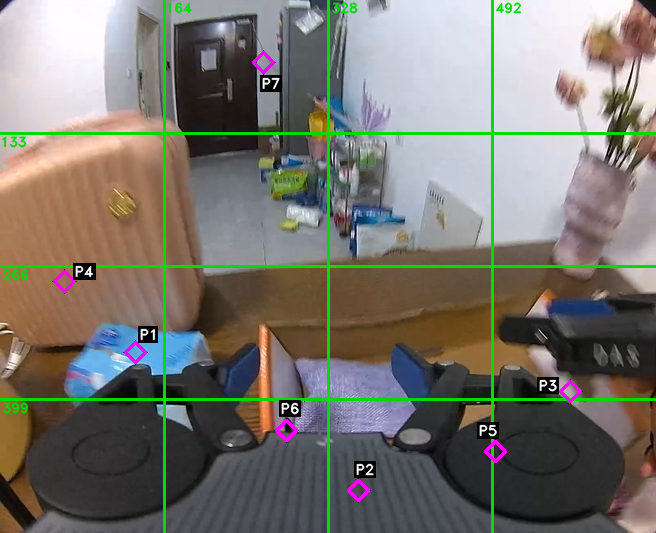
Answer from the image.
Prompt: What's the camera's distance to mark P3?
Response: 9.1 in

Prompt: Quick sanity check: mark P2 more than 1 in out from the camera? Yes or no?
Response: Yes

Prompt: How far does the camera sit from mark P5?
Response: 1.9 in

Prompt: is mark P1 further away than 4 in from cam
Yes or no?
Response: Yes

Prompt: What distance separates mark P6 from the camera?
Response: 8.0 in

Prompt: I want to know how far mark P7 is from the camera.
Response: 135.8 in

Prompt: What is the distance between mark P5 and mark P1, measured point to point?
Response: 11.0 in

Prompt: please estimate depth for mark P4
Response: 9.2 in

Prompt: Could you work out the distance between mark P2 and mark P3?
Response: 12.9 in

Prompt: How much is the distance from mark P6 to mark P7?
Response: 178.1 in

